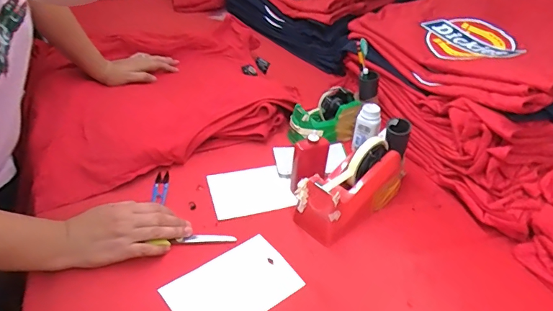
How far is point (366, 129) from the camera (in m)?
0.754
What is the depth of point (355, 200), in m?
0.613
